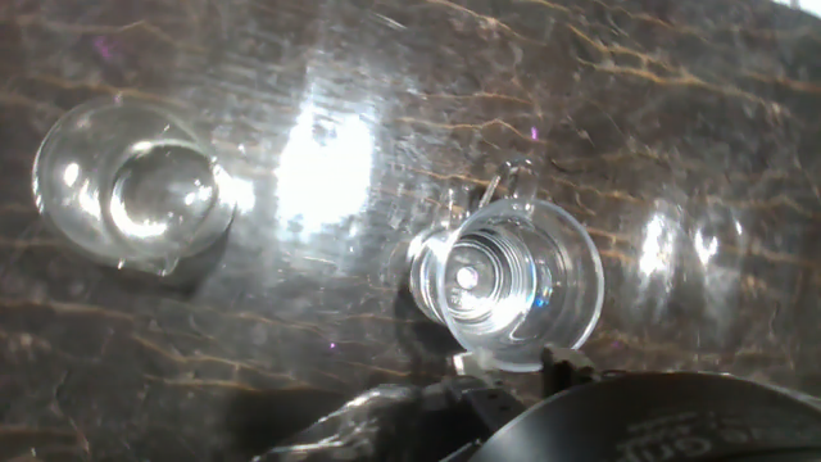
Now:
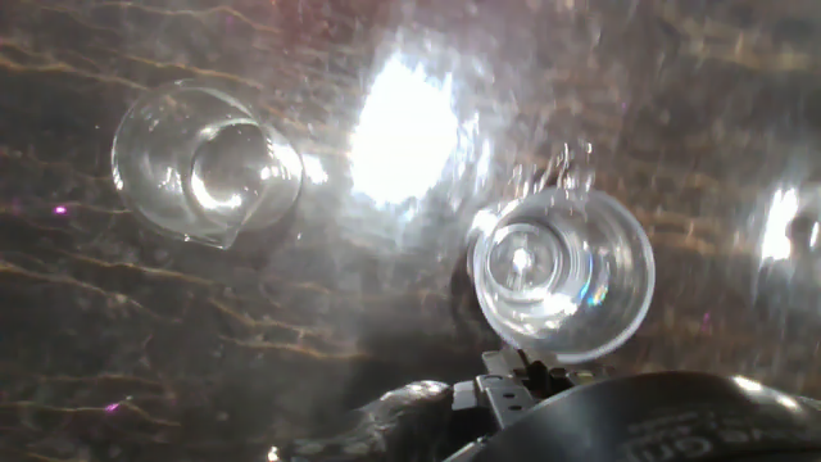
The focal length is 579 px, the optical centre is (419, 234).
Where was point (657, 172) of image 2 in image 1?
[580, 188]
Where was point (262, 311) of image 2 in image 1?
[192, 345]
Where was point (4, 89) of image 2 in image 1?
out of view
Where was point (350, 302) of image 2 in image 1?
[290, 329]
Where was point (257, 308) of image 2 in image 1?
[186, 343]
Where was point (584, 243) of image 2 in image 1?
[526, 255]
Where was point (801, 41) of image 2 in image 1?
[697, 66]
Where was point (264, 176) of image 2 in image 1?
[189, 201]
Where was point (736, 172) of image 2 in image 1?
[650, 185]
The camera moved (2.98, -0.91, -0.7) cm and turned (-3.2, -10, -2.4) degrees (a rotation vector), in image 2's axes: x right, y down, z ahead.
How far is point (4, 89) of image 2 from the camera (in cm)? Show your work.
In image 1: out of view, so can't triangulate
Estimated depth ≈ 41.3 cm
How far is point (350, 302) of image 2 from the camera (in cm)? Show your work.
In image 1: (290, 329)
Lens distortion: small
With the camera's turn undone = (290, 329) rotated by (3.2, 10, 2.4) degrees = (391, 291)
Parallax in x = 391 − 350 = 41 px
Pixels from centre = 391 − 419 = -28 px
Depth = (focal length × move right − pixels from centre × move ahead) / parallax = (579 × 2.98 − (-28) × (-0.7)) / 41 = (1725.42 − 19.6) / 41 = 1705.82 / 41 = 41.6 cm
